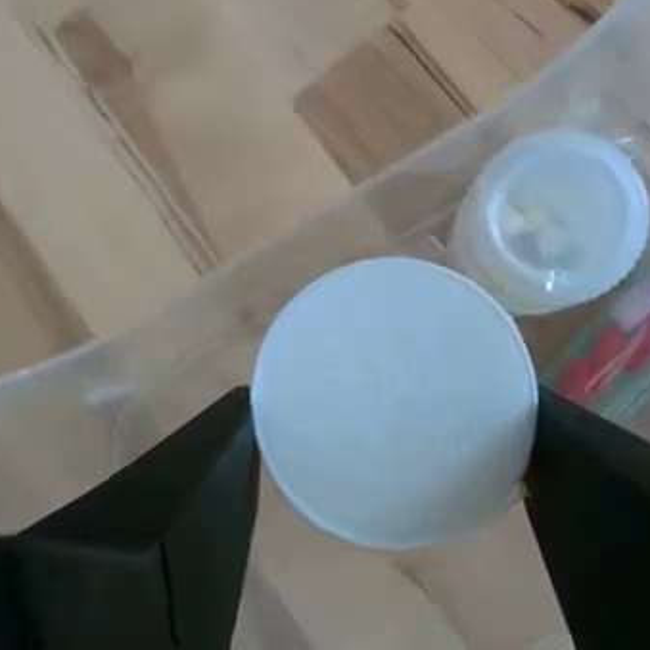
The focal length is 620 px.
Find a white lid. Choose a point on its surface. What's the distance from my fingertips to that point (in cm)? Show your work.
Where the fingertips would meet: pixel (399, 410), depth: about 10.9 cm
White lid: pixel (394, 384), depth: about 9.4 cm
Forward = object depth - fingertip depth = 9.4 - 10.9 = -1.5 cm
Right of the fingertips: about -0.2 cm
Down from the fingertips: about -0.6 cm
Straight-line distance = sqrt(forward^2 + right^2 + down^2) = sqrt((-1.5)^2 + (-0.2)^2 + (-0.6)^2) = 1.6 cm
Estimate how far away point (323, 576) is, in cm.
17.6
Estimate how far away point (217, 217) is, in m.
0.180
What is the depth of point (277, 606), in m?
0.178
